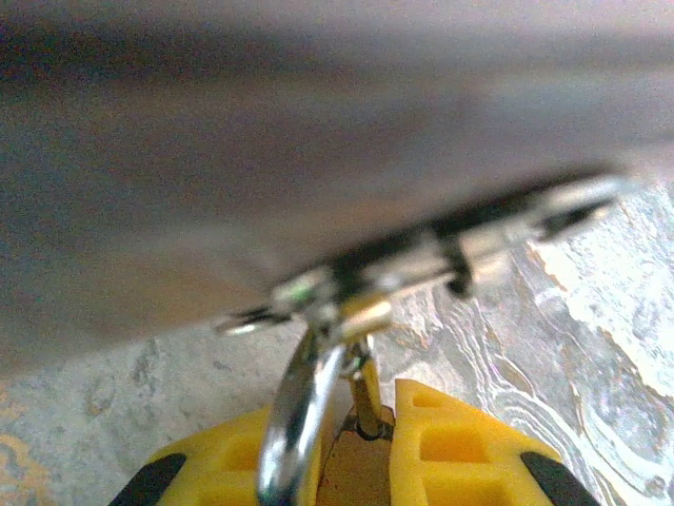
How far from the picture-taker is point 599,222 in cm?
14.8

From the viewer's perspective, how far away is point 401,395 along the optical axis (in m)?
0.083

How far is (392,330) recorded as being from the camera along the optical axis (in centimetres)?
10.8

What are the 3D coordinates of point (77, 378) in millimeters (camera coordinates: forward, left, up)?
(80, 52, -25)

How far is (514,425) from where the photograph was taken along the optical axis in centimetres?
11.6

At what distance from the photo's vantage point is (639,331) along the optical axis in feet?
0.471

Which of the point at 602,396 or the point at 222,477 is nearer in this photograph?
the point at 222,477

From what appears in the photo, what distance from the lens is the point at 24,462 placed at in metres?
0.075

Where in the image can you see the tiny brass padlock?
(302,416)

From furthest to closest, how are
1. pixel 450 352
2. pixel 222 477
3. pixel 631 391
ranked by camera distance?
1. pixel 631 391
2. pixel 450 352
3. pixel 222 477

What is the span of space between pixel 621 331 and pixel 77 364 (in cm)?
16.0

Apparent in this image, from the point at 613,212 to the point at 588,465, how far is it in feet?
0.289

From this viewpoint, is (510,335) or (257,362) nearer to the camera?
(257,362)

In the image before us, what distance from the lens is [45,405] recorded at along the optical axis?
77 millimetres

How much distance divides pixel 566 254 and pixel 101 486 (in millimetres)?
142

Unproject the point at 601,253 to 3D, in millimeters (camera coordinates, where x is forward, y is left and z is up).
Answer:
(145, -92, 0)

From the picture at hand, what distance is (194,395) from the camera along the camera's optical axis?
0.286ft
